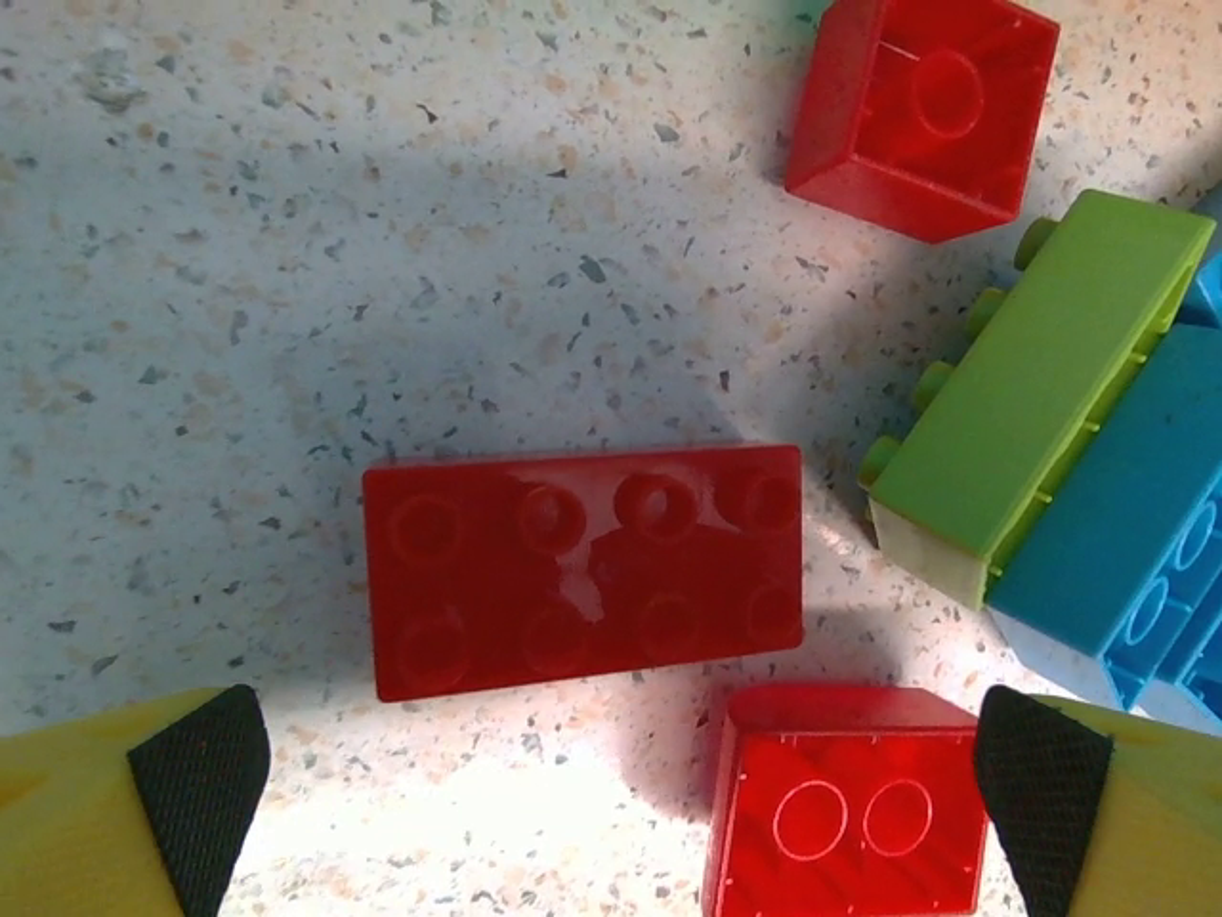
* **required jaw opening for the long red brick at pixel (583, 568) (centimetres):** 3.1
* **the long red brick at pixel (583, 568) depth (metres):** 0.104
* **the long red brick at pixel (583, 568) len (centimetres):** 6.2
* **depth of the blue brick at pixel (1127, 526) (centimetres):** 12.1
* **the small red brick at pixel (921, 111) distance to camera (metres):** 0.112
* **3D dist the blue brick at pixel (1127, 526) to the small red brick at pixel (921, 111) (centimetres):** 7.5
